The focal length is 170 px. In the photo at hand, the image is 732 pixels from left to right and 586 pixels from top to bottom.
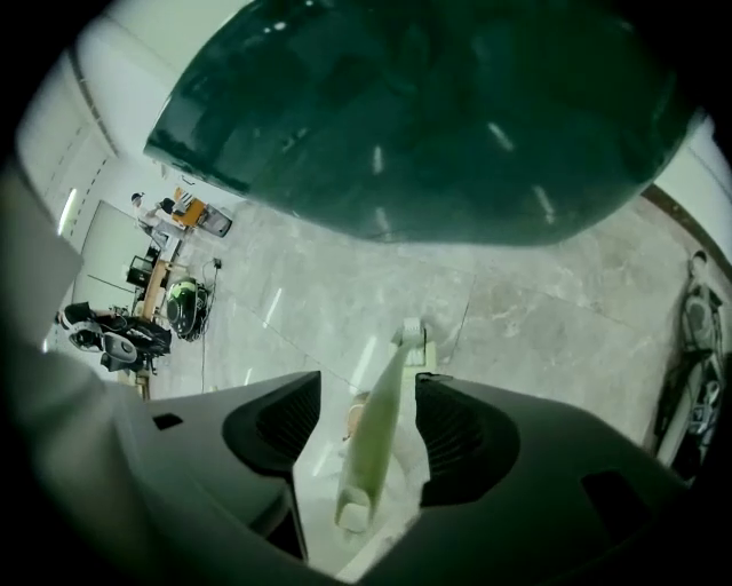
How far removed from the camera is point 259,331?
2.227 feet

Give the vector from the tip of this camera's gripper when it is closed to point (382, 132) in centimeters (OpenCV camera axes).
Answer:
(2.5, -24.0, 5.5)

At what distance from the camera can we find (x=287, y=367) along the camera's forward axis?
56.4 cm

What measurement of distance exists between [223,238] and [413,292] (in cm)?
168.5

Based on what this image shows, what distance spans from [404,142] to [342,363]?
1.726 ft

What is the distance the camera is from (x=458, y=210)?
0.29 metres

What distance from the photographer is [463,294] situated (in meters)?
0.41

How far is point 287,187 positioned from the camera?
0.30 metres

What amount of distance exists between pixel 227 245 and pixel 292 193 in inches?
50.83

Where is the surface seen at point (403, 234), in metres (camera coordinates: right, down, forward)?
(0.099, -0.153, 0.453)

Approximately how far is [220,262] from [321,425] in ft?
4.48

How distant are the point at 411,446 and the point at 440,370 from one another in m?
0.22

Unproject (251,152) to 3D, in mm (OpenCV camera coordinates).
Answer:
(-184, -218, 199)

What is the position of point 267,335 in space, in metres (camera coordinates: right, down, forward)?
(-0.418, 0.192, 0.650)

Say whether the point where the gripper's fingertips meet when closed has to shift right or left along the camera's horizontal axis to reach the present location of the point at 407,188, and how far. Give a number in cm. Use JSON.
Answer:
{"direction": "right", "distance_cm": 7.6}

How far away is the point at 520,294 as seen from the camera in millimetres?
352

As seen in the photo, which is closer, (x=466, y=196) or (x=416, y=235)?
(x=466, y=196)

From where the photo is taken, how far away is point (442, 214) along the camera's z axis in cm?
32.1

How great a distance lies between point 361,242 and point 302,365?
47.5 centimetres

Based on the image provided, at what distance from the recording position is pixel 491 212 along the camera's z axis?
26.8 centimetres

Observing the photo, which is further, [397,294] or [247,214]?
[247,214]

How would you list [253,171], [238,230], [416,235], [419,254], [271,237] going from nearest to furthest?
1. [253,171]
2. [416,235]
3. [419,254]
4. [271,237]
5. [238,230]

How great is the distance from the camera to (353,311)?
525mm

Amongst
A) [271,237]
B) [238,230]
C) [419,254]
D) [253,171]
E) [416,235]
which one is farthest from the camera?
[238,230]

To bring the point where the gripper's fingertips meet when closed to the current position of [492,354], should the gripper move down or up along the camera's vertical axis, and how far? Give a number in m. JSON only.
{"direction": "down", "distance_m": 0.101}

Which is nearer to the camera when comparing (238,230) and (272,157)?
(272,157)

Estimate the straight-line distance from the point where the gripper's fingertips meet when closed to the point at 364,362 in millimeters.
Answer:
389
